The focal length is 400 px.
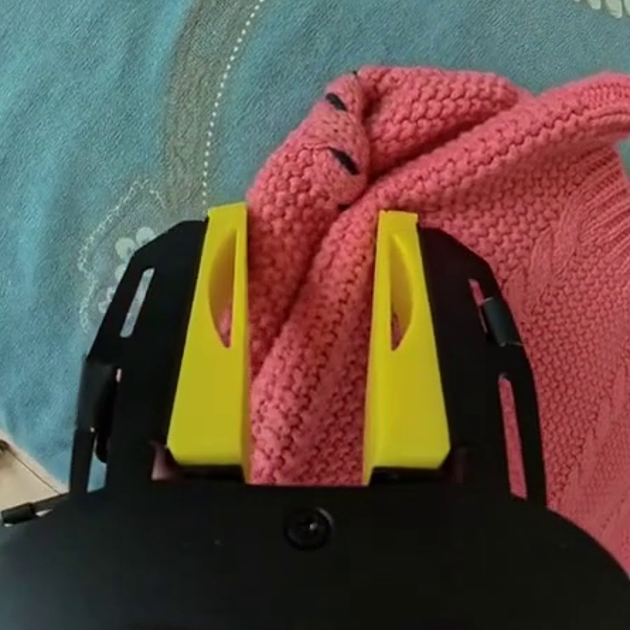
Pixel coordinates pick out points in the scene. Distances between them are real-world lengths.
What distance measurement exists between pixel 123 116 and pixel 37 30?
6.5cm

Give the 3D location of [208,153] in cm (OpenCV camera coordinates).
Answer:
(-4.6, -6.8, 15.5)

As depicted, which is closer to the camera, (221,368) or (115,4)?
(221,368)

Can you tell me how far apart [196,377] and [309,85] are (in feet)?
0.439

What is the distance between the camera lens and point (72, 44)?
12.7 cm

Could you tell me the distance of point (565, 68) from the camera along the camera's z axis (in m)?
0.155

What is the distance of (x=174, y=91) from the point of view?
14.3cm

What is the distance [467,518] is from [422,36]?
0.182 metres

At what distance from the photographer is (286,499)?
0.183 feet

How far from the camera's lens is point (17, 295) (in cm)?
16.7

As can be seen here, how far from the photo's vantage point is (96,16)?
0.124m

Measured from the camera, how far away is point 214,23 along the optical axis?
0.438ft

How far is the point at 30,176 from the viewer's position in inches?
5.79

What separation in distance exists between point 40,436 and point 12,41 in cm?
21.3

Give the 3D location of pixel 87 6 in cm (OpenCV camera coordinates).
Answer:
(-10.4, -13.1, 12.1)

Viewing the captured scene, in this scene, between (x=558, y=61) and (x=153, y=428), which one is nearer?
(x=153, y=428)

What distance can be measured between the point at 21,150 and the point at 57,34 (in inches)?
2.23

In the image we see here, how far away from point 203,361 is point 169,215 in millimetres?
108

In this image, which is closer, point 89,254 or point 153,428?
point 153,428

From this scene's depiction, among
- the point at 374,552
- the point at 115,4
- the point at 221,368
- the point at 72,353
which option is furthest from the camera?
the point at 72,353

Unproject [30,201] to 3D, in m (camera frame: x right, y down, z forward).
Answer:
(-0.134, -0.046, 0.151)

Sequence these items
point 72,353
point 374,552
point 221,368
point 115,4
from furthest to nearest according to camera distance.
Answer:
point 72,353 → point 115,4 → point 221,368 → point 374,552

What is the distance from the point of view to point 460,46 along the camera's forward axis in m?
0.148
